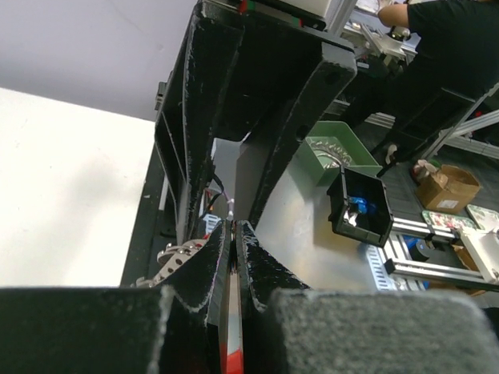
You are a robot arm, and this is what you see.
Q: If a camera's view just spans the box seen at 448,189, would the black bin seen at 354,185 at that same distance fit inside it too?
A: yes
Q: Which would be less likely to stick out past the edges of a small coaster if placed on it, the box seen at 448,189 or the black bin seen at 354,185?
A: the black bin
